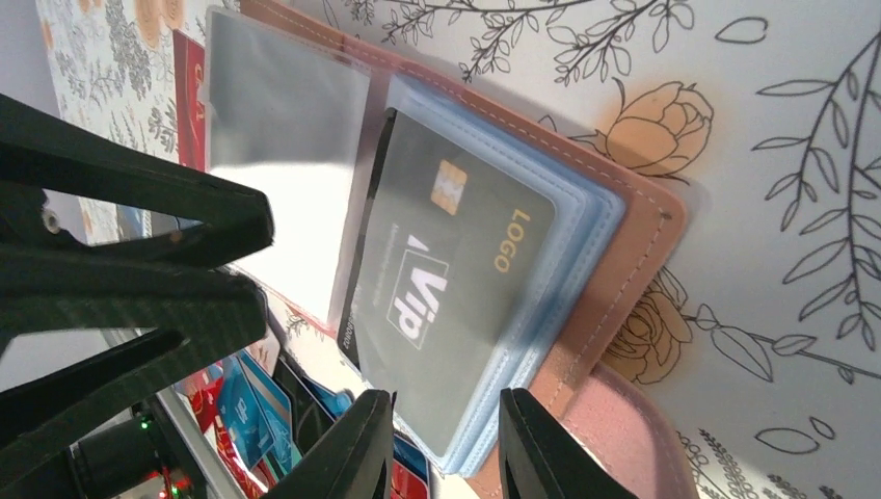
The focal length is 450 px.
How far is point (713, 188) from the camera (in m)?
0.078
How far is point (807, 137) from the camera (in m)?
0.068
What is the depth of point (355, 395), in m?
0.180
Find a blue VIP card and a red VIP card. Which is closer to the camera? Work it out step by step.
Blue VIP card: pixel (243, 416), depth ≈ 26.7 cm
Red VIP card: pixel (188, 49), depth ≈ 22.1 cm
Compare the depths: 22.1 < 26.7
Closer: red VIP card
